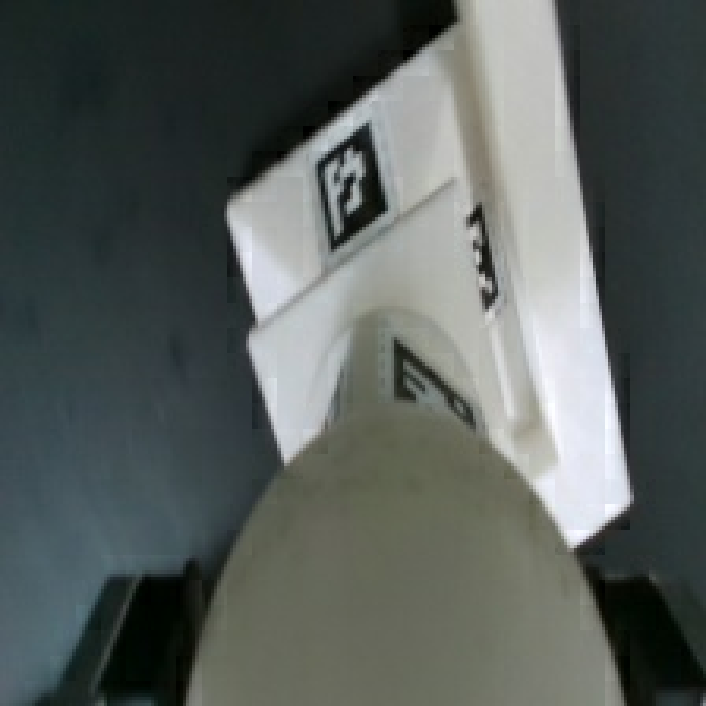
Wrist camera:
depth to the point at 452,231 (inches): 4.7
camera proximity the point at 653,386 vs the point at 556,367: point at 556,367
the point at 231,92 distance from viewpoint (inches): 6.9
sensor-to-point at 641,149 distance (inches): 7.0
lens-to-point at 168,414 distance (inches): 7.7
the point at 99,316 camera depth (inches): 7.4
